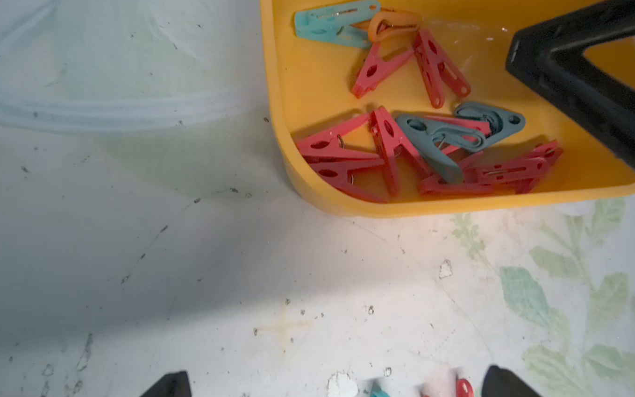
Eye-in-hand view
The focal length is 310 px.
Taking depth into account, point (163,302) and the translucent lid seen at (92,111) are 108 millimetres apart.
Taking depth into account, point (71,354) and point (573,284) are 324 millimetres apart.
Taking depth into account, point (553,173) and point (335,284) are 187 millimetres apart.
Taking depth into account, point (82,34) and point (477,117) are 264 millimetres apart.
